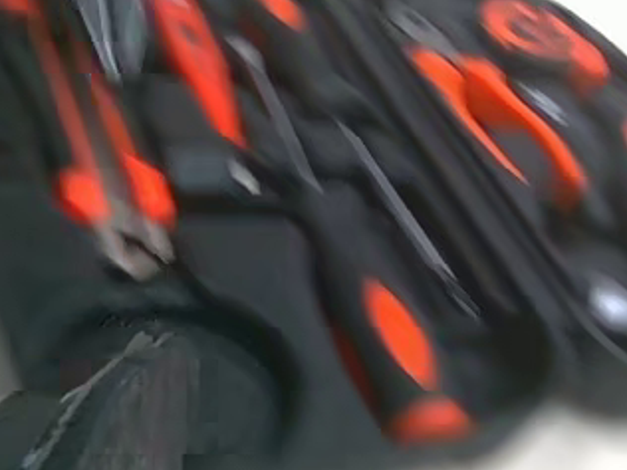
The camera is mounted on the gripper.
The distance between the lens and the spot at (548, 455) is 22.5 cm.
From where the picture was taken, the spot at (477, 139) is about 28.9 cm away.
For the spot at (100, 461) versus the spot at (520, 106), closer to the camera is the spot at (100, 461).
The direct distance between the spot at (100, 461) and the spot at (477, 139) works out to 24.0 cm.
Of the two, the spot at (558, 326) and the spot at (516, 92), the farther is the spot at (516, 92).
